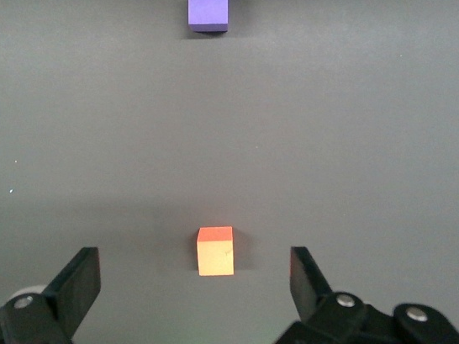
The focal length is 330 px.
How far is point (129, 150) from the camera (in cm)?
59.8
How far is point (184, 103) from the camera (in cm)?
58.1
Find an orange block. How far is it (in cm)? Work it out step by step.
Location: (216, 240)
Edge pixels: (214, 227), (215, 275)
Apparent size = sqrt((215 - 214)^2 + (275 - 227)^2) = 48 px
True size ≈ 8.2 cm
Depth = focal length * true size / apparent size = 330 * 8.2 / 48 = 56.4 cm
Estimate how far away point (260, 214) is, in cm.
60.0
